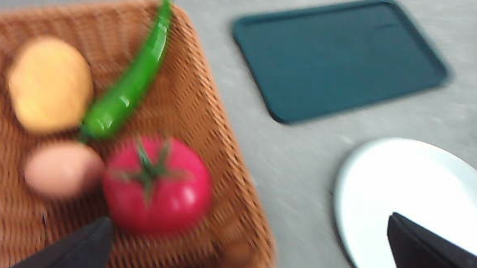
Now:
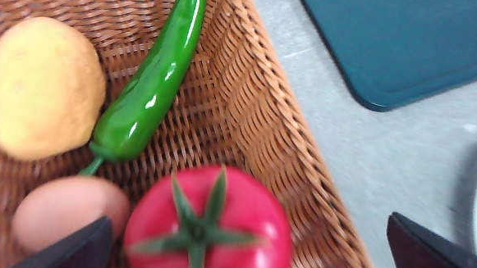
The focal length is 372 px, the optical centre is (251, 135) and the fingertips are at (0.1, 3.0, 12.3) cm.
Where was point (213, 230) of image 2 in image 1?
[161, 173]
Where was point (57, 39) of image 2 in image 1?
[65, 54]
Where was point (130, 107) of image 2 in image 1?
[111, 104]
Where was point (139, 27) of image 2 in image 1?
[120, 54]
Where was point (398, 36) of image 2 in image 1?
[305, 77]
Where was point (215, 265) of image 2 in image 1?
[161, 193]
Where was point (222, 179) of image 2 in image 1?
[169, 145]
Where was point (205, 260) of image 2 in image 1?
[155, 189]
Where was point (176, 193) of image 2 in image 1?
[140, 151]
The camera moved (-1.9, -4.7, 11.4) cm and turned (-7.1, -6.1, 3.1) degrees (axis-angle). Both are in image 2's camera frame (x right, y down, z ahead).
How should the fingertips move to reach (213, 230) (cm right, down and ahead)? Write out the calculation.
Match in image 1: (161, 173)
Lens distortion: small
With the camera's turn undone = (161, 173) rotated by (7.1, 6.1, -3.1) degrees = (203, 130)
Disparity in y = 130 − 230 = -100 px
Pixels from centre = 130 − 135 = -5 px
Depth = (focal length × move down − pixels from centre × move ahead) ÷ disparity = (372 × (-4.7) − (-5) × 11.4) ÷ (-100) = (-1748.4 − (-57)) ÷ (-100) = -1691.4 ÷ (-100) = 16.9 cm
Right of the camera = (x − centre x) × depth ÷ focal length = (213 − 251) × 16.9 ÷ 372 = -1.7 cm
Down from the camera = (y − centre y) × depth ÷ focal length = (230 − 135) × 16.9 ÷ 372 = 4.3 cm
From the fingertips = (right, down, depth) − fingertips = (-1.7, 4.3, 16.9) − (0.1, 3.0, 12.3) = (-1.8, 1.3, 4.6) cm
Between the fingers? no
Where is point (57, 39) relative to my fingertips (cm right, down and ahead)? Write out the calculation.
Match in image 1: (65, 54)
Lens distortion: small
With the camera's turn undone = (65, 54) rotated by (7.1, 6.1, -3.1) degrees = (102, 18)
Disparity in x = 102 − 57 = 45 px
Pixels from centre = 102 − 251 = -149 px
Depth = (focal length × move right − pixels from centre × move ahead) ÷ disparity = (372 × (-1.9) − (-149) × 11.4) ÷ 45 = (-706.8 − (-1698.6)) ÷ 45 = 991.8 ÷ 45 = 22.0 cm
Right of the camera = (x − centre x) × depth ÷ focal length = (57 − 251) × 22.0 ÷ 372 = -11.5 cm
Down from the camera = (y − centre y) × depth ÷ focal length = (39 − 135) × 22.0 ÷ 372 = -5.7 cm
From the fingertips = (right, down, depth) − fingertips = (-11.5, -5.7, 22.0) − (0.1, 3.0, 12.3) = (-11.6, -8.7, 9.7) cm
Between the fingers? no
